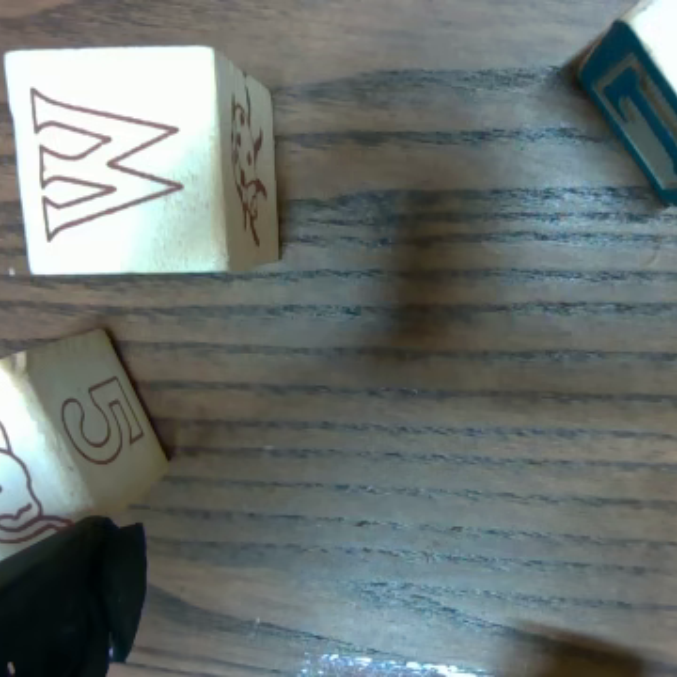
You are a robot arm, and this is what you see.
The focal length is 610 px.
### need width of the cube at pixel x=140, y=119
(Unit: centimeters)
About 3.8 cm.

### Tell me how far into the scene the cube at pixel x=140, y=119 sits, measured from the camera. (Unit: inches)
It's roughly 3.2 in from the lens.

